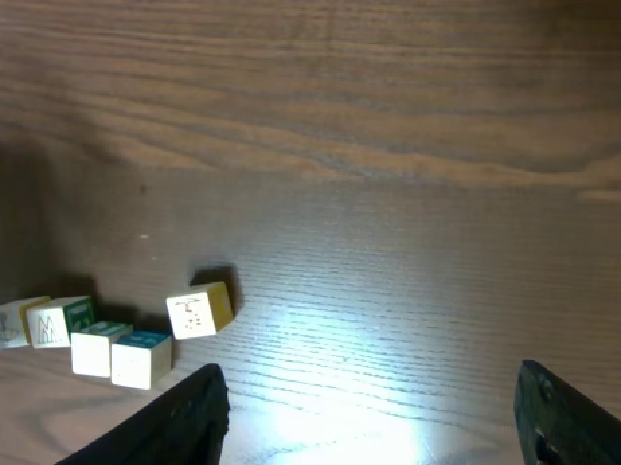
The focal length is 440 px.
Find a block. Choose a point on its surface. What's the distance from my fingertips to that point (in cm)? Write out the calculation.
Where the fingertips would meet: pixel (361, 400), depth ~ 9.5 cm
Block: pixel (141, 350), depth ~ 30.2 cm
Ahead = object depth - fingertip depth = 30.2 - 9.5 = 20.7 cm
Right of the fingertips ~ -15.3 cm
Down from the fingertips ~ 4.2 cm
Straight-line distance = sqrt(ahead**2 + right**2 + down**2) = sqrt(20.7**2 + (-15.3)**2 + 4.2**2) = 26.1 cm
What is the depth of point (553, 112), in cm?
27.3
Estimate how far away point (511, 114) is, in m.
0.276
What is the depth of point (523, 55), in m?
0.271
